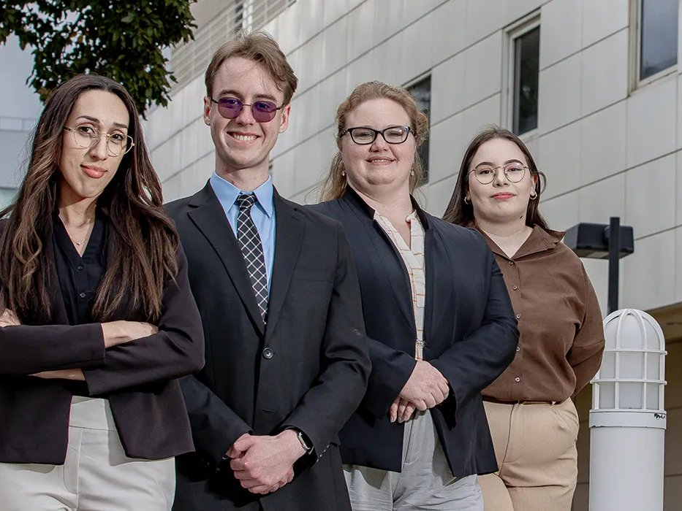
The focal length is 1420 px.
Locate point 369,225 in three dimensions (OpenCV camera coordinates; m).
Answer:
(0.10, -0.11, 5.18)

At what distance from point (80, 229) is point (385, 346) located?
1175 mm

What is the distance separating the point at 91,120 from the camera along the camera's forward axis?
423 cm

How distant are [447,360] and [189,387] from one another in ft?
3.44

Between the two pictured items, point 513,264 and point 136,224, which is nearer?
point 136,224

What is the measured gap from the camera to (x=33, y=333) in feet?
12.6

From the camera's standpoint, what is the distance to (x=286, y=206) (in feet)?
15.5

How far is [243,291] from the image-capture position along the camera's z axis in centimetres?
444

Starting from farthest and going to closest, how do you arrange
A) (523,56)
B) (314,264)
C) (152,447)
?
(523,56) > (314,264) > (152,447)

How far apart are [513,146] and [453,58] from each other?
49.1 feet

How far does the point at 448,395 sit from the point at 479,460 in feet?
0.91

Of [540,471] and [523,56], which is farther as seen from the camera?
[523,56]

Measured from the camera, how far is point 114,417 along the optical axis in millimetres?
3889

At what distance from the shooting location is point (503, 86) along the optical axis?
63.4ft

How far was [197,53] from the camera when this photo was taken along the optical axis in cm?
3174

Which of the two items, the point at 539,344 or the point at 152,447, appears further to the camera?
the point at 539,344

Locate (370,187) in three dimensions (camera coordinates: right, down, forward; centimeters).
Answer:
(11, -25, 529)

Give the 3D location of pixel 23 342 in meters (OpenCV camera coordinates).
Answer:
(-0.86, 0.24, 3.83)

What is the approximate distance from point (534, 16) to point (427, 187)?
3513mm

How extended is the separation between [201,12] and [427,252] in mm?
28224

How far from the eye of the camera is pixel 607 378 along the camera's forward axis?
661 cm

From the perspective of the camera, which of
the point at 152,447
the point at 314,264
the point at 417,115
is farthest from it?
the point at 417,115

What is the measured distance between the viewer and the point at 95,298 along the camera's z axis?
403 centimetres
